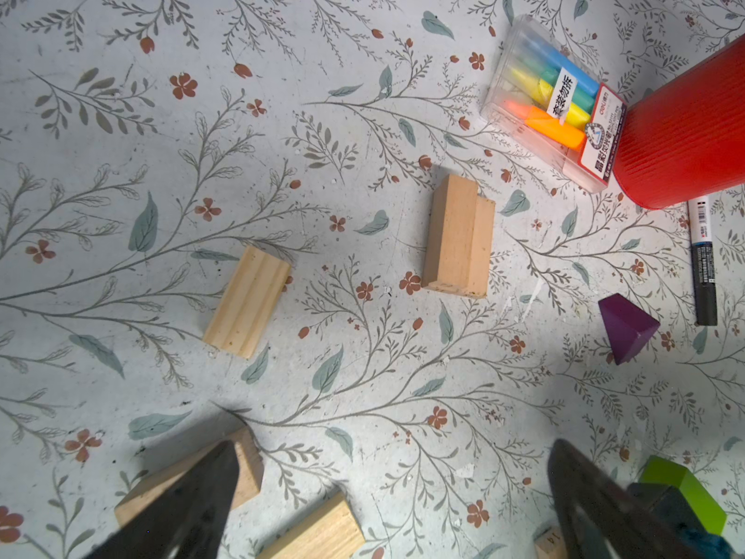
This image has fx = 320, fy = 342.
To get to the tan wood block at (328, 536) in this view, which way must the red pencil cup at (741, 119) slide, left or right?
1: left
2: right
1
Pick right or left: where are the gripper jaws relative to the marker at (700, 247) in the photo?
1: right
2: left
2
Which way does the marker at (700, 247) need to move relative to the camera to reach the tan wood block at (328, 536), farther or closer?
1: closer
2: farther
1
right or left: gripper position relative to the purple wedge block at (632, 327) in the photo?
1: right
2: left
2
